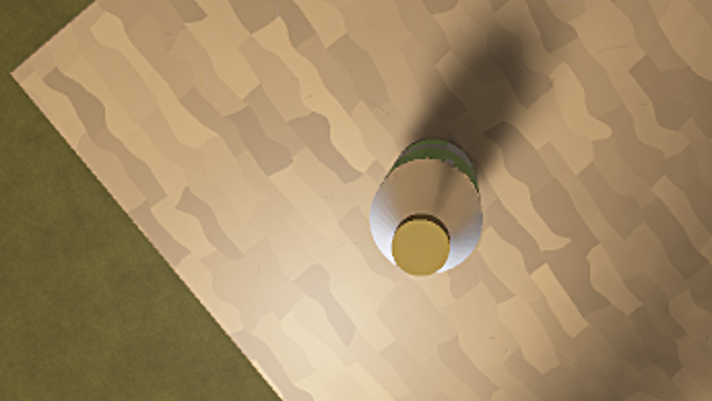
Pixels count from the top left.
1. Is the bottle seen at (424, 199) less than 14 cm out from the lens? (Y/N)
N
2. What distance is the spot at pixel (246, 17) from the camera at?
49.8 cm
3. how far the spot at pixel (331, 94) from the bottle seen at (424, 199)
19.2 cm
4. From this vantage point, how far off is the spot at pixel (609, 304)?
49.9 cm
5. When you look at this picture and think about how far things are from the camera, which would you say is nearer, the spot at pixel (52, 195) or the spot at pixel (684, 170)?
the spot at pixel (684, 170)
6. Judging from the image, how far is the spot at pixel (52, 195) from the spot at pixel (246, 17)?
95.7 cm
7. From this vantage point, how far off is the spot at pixel (514, 182)?
49.0 cm
